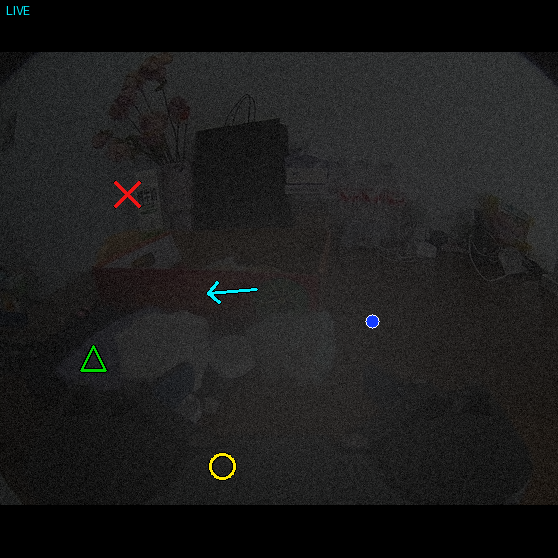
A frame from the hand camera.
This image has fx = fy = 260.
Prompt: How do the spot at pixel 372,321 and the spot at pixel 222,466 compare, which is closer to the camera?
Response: spot at pixel 222,466

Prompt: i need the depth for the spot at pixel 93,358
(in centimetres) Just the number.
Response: 16.2

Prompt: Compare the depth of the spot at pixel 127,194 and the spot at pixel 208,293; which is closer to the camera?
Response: spot at pixel 208,293

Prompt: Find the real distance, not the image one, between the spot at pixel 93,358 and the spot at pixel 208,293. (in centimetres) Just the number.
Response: 14.7

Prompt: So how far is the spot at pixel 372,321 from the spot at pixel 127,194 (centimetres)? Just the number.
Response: 97.8

